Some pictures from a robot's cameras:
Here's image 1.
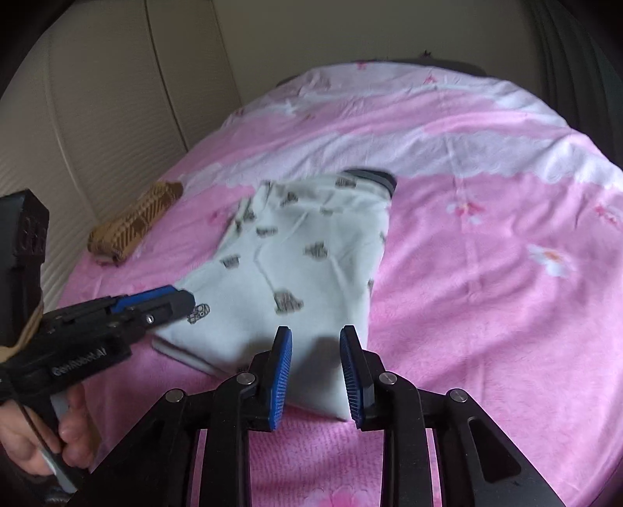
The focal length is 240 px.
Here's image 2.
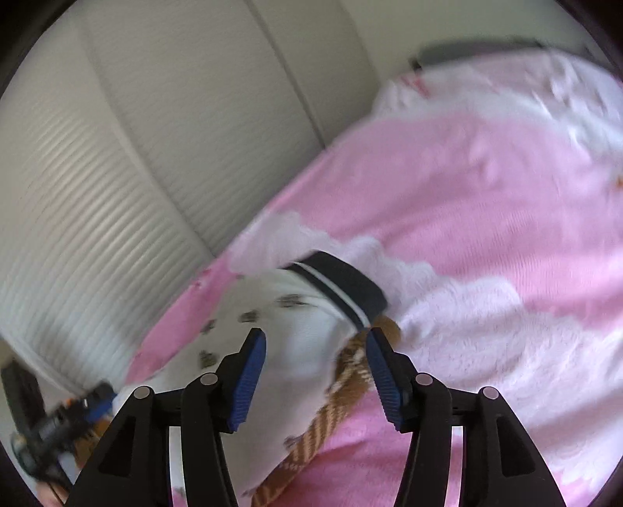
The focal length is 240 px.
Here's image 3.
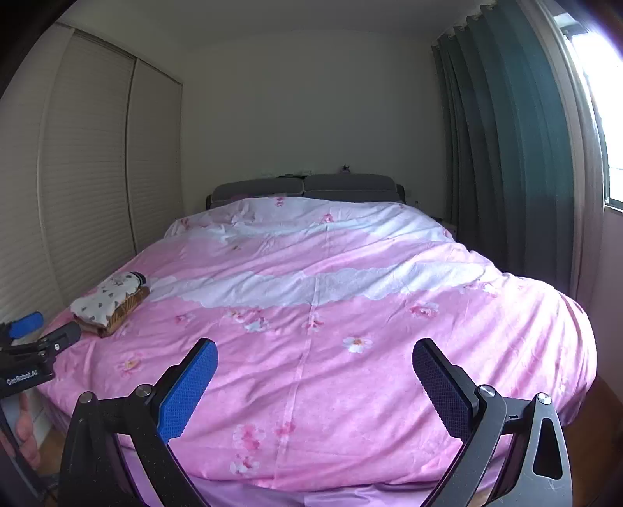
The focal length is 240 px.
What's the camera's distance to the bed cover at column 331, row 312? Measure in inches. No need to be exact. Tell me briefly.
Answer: Close to 22 inches.
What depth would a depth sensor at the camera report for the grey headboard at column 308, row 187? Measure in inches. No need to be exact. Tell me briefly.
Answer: About 84 inches from the camera.
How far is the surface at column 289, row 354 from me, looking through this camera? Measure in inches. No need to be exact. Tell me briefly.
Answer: Approximately 17 inches.
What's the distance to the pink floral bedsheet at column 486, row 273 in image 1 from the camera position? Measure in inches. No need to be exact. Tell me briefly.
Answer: Somewhere near 6 inches.
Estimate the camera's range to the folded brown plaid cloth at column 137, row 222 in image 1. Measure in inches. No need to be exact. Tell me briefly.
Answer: Estimated at 15 inches.
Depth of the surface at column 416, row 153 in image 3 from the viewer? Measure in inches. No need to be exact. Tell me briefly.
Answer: Somewhere near 86 inches.
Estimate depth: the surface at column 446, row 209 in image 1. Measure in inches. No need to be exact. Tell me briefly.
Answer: About 9 inches from the camera.
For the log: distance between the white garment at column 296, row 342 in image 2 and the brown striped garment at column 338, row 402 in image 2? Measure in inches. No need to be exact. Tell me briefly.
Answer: About 2 inches.
